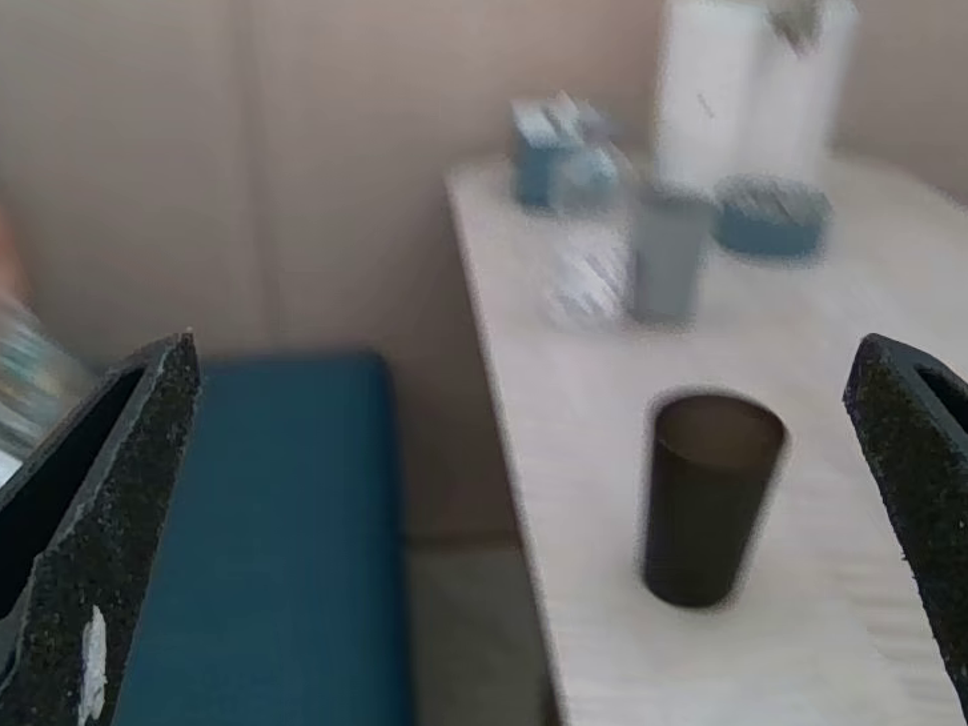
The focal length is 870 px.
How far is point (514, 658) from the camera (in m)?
1.353
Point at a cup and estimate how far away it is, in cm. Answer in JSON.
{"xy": [711, 492], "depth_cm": 45.5}
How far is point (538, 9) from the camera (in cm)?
114.2
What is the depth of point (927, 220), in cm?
102.8
